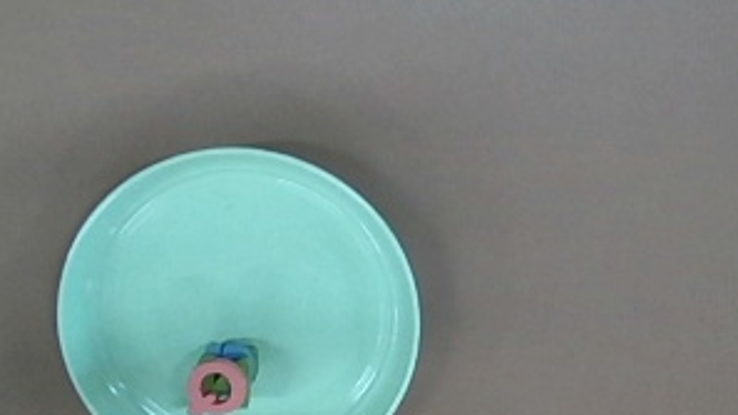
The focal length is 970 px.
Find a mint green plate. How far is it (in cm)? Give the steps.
Position in the image: (219, 244)
Opposite edges: (58, 319), (418, 319)
Size in the image = 418 - 58 = 360 px
Actual size: about 19.7 cm
Distance = focal length * actual size / size in the image = 970 * 19.7 / 360 = 53.1 cm
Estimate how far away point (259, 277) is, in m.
0.543
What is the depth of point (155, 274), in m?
0.540
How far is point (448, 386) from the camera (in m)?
0.570
